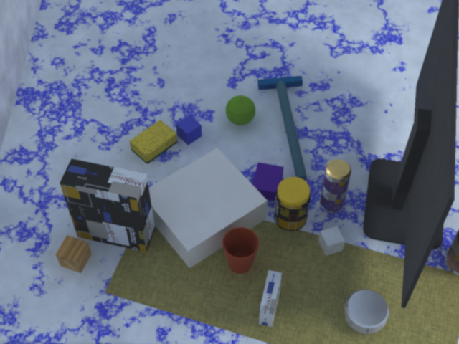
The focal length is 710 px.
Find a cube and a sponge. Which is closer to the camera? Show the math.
Cube: at (331, 241), depth ≈ 147.0 cm
Sponge: at (153, 141), depth ≈ 163.7 cm
Compare the depths: 147.0 < 163.7
Answer: cube
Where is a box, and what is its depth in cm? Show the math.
Position in the image: (270, 298)
Edge pixels: (264, 325), (276, 271)
Span in pixels = sqrt((276 - 264)^2 + (325 - 271)^2) = 55 px
True span ≈ 11.1 cm
Depth = focal length * true span / span in pixels = 710 * 11.1 / 55 = 143.3 cm
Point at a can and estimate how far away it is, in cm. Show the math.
Position in the image: (366, 311)
Edge pixels: (345, 304), (386, 318)
Span in pixels = sqrt((386 - 345)^2 + (318 - 304)^2) = 43 px
True span ≈ 8.3 cm
Depth = focal length * true span / span in pixels = 710 * 8.3 / 43 = 137.0 cm
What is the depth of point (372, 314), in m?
1.38
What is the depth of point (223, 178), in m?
1.52
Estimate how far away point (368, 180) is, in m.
1.61
